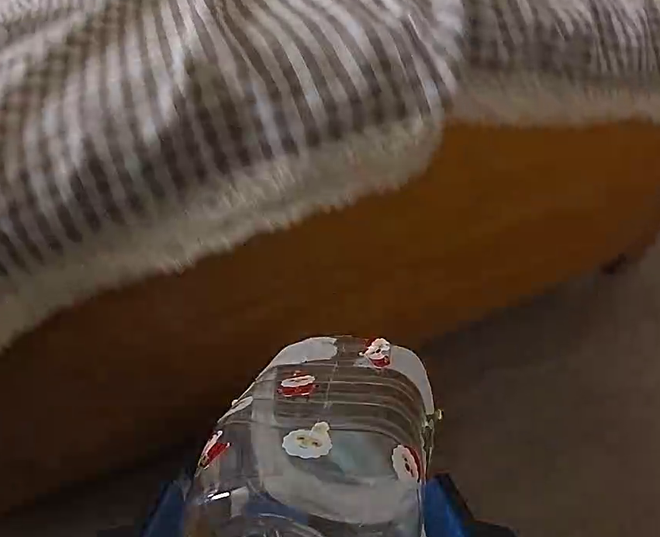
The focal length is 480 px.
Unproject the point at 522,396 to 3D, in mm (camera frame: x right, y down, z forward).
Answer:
(254, 157, 573)

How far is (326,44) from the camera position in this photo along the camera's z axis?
9.56 inches

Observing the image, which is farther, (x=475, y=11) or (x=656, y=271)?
(x=656, y=271)

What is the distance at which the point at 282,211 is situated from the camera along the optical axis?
0.26 m

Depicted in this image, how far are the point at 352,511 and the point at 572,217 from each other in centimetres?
45.4

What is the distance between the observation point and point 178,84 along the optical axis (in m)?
0.23

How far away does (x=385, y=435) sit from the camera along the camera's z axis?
125 mm

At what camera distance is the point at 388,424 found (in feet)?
0.43

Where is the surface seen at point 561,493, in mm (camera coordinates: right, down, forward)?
(294, 263, 493)

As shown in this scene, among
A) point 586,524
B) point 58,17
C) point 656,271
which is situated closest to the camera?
point 58,17

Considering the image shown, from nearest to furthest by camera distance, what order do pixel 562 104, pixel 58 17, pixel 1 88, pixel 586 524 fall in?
pixel 1 88 < pixel 562 104 < pixel 58 17 < pixel 586 524

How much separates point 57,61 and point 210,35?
106 mm

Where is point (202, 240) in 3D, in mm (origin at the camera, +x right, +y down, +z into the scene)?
(-70, -17, 259)

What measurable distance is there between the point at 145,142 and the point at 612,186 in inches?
17.38

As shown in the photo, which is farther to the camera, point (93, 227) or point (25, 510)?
point (25, 510)

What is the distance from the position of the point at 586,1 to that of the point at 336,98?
230 mm

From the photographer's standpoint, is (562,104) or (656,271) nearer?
(562,104)

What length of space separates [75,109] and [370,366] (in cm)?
20.7

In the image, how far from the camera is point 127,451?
47.0cm

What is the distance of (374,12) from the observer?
0.848 ft

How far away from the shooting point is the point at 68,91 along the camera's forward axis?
23.8 cm

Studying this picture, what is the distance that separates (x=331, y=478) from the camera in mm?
104

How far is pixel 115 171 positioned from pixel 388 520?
0.21 m
